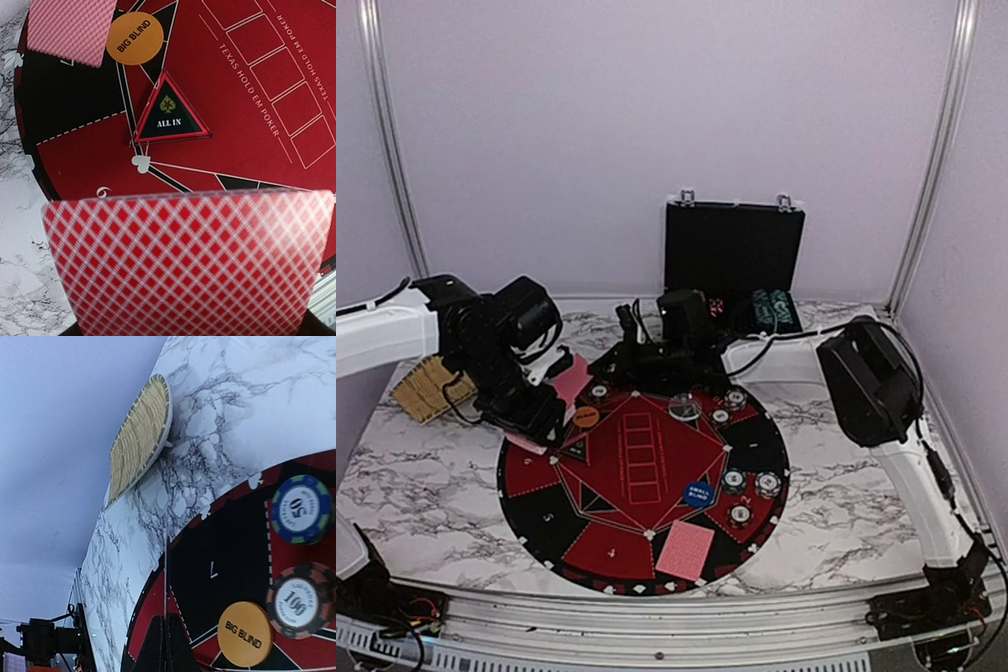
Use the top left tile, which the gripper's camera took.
how far between the spot at pixel column 263, row 38 and the mat at column 246, row 162
A) 59 millimetres B) 114 millimetres
-> B
Checking: how far is the mat at column 246, row 162 from my camera right now?
A) 349 millimetres B) 199 millimetres C) 613 millimetres
-> B
Please report the distance between the lens and the red-backed card at column 186, row 259.
A) 45 millimetres B) 68 millimetres
-> A
What is the depth value of the spot at pixel column 160, row 161?
A) 361 millimetres B) 657 millimetres C) 109 millimetres D) 198 millimetres
-> D
Camera distance of the spot at pixel column 263, row 38?
A) 177 millimetres B) 91 millimetres
-> A
Need the farther of the spot at pixel column 116, row 291 and the spot at pixel column 236, row 71 from the camera.
A) the spot at pixel column 116, row 291 B) the spot at pixel column 236, row 71
-> B
Along the viewing direction, how far away is the spot at pixel column 263, row 25?
A) 174 millimetres B) 757 millimetres C) 363 millimetres
-> A
